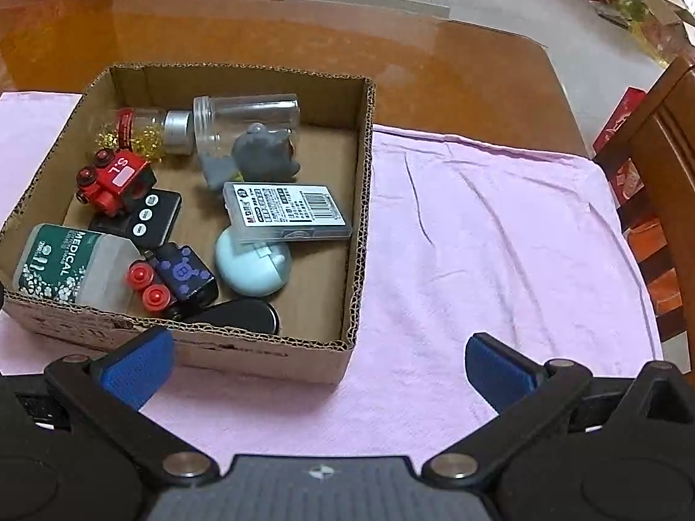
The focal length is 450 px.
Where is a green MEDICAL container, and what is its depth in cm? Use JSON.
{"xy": [63, 265], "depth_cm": 27.6}
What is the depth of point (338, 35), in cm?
54.3
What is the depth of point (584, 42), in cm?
213.5
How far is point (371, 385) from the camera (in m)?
0.303
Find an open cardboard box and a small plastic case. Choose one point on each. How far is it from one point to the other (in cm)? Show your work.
Open cardboard box: pixel (365, 189), depth ≈ 30.5 cm
Small plastic case: pixel (290, 210), depth ≈ 32.8 cm
Gap in the image plane ≈ 5.3 cm
Depth gap = 32.8 − 30.5 = 2.3 cm
Total distance = √(gap in the image plane² + depth gap²) = √(5.3² + 2.3²) = 5.8 cm
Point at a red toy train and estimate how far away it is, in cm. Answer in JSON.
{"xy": [114, 175], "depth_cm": 31.9}
